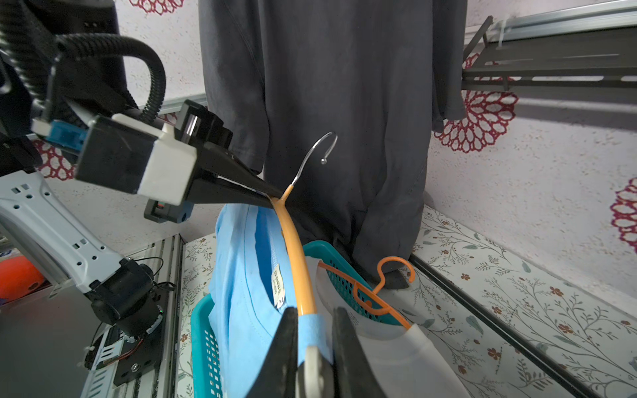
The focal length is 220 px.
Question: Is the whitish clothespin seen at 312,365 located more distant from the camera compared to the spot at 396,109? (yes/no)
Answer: No

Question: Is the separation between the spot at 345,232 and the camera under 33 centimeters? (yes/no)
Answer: No

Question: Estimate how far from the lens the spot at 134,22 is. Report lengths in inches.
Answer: Approx. 20.2 inches

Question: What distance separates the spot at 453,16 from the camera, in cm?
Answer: Approx. 35.6 centimeters

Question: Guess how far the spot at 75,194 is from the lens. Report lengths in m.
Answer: Approx. 0.583 meters

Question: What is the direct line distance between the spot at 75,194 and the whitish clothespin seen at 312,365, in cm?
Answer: Approx. 81.9 centimeters

